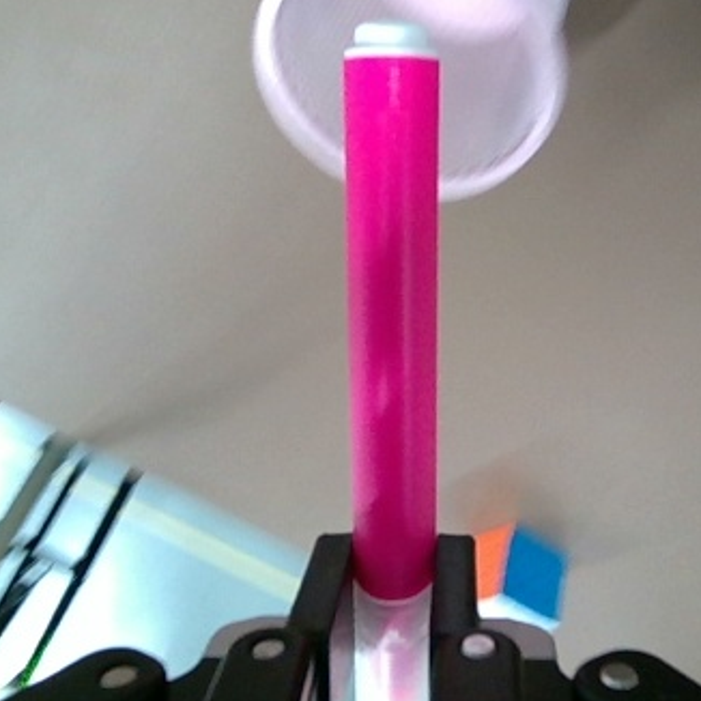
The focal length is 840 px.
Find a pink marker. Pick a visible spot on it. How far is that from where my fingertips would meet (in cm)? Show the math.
Where the fingertips would meet: at (393, 584), depth ≈ 16.4 cm
Pink marker: at (388, 65), depth ≈ 12.0 cm
Forward = object depth - fingertip depth = 12.0 - 16.4 = -4.4 cm
Right of the fingertips ≈ 0.2 cm
Down from the fingertips ≈ -9.2 cm
Total distance = sqrt(forward^2 + right^2 + down^2) = sqrt((-4.4)^2 + 0.2^2 + (-9.2)^2) = 10.2 cm
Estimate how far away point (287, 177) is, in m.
0.41
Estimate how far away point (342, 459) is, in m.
0.61
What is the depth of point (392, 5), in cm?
29.8
